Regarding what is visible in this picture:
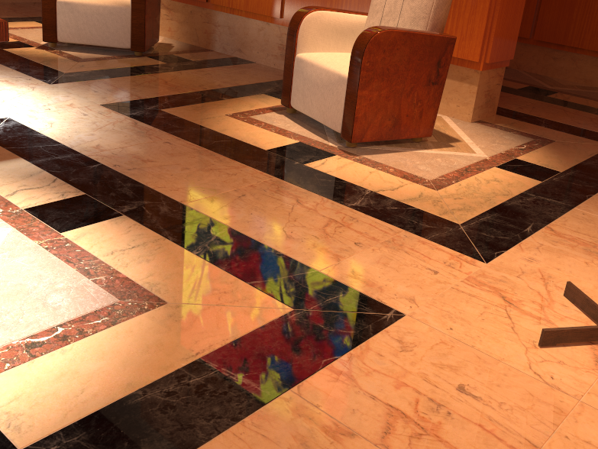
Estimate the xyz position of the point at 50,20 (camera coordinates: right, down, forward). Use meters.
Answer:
(-1.77, -1.45, 4.76)

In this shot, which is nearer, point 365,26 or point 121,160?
point 121,160

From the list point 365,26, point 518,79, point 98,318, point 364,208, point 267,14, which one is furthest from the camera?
point 518,79

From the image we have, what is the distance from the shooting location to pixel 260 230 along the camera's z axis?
2371mm

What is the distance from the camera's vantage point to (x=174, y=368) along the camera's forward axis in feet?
5.34

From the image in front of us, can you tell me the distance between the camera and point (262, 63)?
508cm

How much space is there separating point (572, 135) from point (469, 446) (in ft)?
9.89

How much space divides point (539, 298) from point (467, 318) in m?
0.31

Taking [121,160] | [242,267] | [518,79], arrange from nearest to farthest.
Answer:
[242,267] → [121,160] → [518,79]

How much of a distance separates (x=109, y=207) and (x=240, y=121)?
4.31ft

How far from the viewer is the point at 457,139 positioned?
3.69 m

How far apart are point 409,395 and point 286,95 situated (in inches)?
96.9

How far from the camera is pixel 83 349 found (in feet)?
5.44

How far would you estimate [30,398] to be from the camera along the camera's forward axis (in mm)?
1486

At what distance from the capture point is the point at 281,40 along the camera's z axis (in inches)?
193

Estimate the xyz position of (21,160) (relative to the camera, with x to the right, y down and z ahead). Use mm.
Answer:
(-1128, -260, 2757)

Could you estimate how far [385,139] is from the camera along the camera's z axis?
11.1 ft

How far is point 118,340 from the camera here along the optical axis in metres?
1.70

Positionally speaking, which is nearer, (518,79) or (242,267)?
(242,267)

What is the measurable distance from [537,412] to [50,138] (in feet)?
7.74

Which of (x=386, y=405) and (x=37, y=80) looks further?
(x=37, y=80)

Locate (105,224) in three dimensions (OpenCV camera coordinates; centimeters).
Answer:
(-65, 0, 229)

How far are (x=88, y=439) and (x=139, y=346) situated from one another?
33 cm
